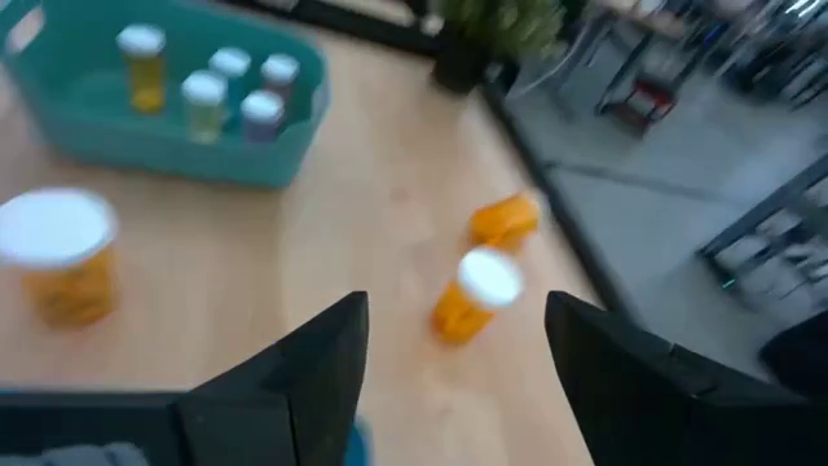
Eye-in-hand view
Input: Is the robot's tool lined up with the orange bottle near column 484, row 289, allowing 2 inches of error?
(1) Yes
(2) No
Output: 2
Input: How far in front of the end effector tip, along its axis, is the orange bottle near column 484, row 289?
(1) 10 inches
(2) 6 inches
Output: 2
Input: The white cap near column 58, row 224 on the left side of the tool?
(1) Yes
(2) No
Output: 1
Input: How much farther forward along the gripper's pointing direction is the white cap near column 58, row 224 than the fingertips?
(1) 8 inches
(2) 2 inches
(3) 3 inches
(4) 5 inches
Output: 3
